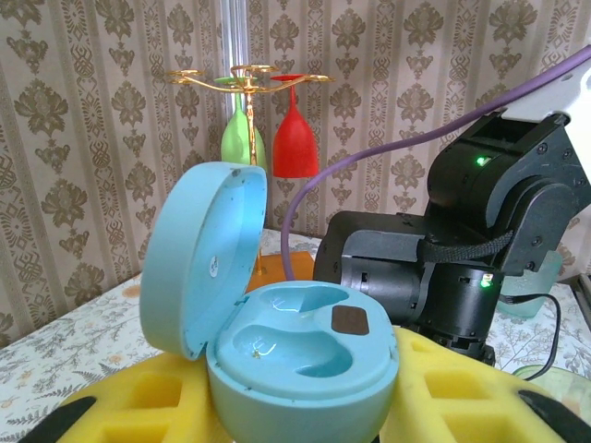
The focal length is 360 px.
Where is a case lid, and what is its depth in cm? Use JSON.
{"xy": [218, 268], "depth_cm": 8.4}
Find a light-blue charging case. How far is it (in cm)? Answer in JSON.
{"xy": [300, 353], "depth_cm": 7.5}
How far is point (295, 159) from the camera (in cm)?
61.8
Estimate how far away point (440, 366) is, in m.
0.069
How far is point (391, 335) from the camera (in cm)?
7.8
